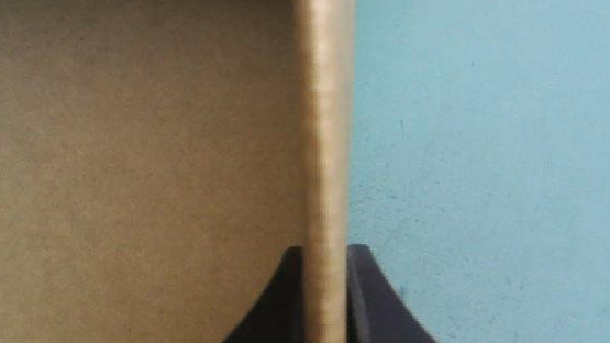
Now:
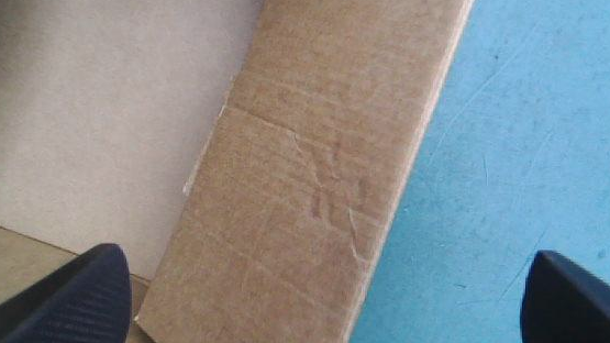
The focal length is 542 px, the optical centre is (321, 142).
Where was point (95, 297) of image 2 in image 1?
on the gripper
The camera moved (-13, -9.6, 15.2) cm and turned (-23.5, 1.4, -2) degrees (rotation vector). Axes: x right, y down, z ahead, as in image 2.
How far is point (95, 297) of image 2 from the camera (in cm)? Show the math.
Match in image 1: it moves with the camera, so can't triangulate
Depth ~ 10.5 cm
